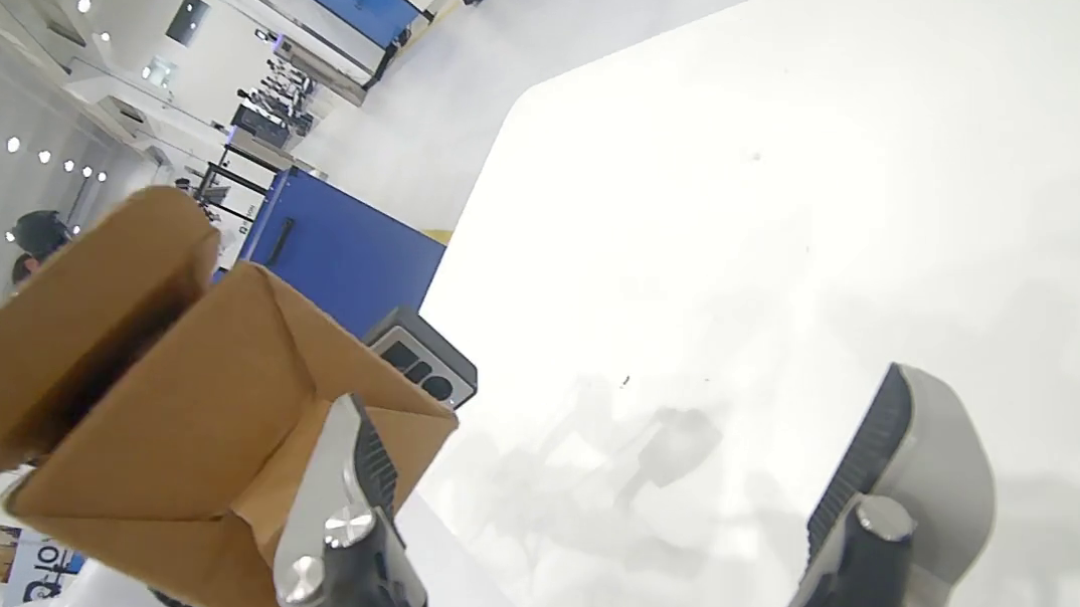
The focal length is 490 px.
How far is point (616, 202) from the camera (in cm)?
48.8
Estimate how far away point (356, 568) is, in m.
0.07
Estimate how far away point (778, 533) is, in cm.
27.4
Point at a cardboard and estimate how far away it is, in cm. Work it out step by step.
Location: (179, 467)
Edge pixels: (87, 554), (281, 281)
Size in pixels = sqrt((281 - 87)**2 + (554 - 281)**2) = 335 px
Real size ~ 8.0 cm
Depth = focal length * real size / size in pixels = 490 * 8.0 / 335 = 11.7 cm
